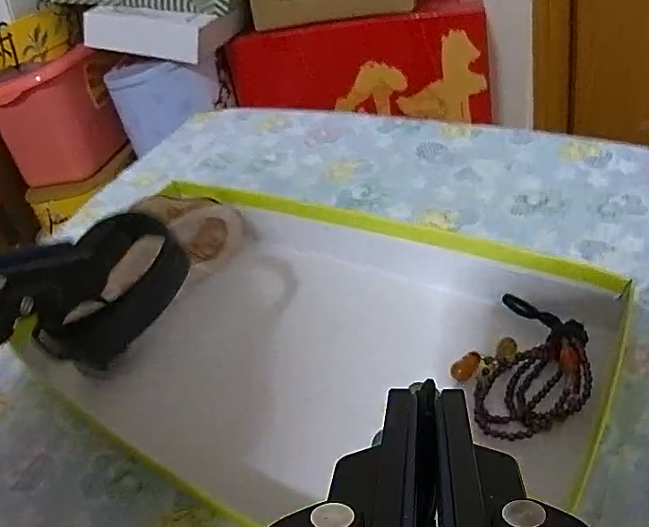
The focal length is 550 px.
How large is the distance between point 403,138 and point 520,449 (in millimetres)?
258

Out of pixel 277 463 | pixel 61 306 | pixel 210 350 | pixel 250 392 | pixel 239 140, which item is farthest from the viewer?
pixel 239 140

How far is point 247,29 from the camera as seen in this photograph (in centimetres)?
81.0

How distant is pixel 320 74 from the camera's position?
80.0 centimetres

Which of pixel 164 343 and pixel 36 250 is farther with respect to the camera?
pixel 164 343

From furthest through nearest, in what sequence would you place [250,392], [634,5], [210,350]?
1. [634,5]
2. [210,350]
3. [250,392]

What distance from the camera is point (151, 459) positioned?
216mm

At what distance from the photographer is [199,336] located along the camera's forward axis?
0.279m

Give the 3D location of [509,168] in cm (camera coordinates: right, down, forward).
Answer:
(11.7, -6.1, 33.5)

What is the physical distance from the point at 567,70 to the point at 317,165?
694 mm

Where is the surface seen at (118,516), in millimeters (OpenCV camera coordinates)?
(-92, 106, 207)

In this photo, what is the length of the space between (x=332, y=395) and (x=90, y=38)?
730mm

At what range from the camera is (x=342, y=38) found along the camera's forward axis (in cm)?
75.8

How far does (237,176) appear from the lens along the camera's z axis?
401mm

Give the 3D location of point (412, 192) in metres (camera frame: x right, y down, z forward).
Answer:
(0.053, -0.044, 0.335)

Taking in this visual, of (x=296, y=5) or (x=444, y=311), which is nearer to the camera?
(x=444, y=311)

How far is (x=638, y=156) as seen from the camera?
31.7 centimetres

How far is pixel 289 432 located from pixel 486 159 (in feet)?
0.733

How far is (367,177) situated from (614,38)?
0.695 meters

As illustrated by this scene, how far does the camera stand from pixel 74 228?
1.324ft

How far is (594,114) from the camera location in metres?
0.881

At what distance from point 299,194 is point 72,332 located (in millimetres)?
212

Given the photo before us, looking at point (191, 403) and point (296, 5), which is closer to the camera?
point (191, 403)
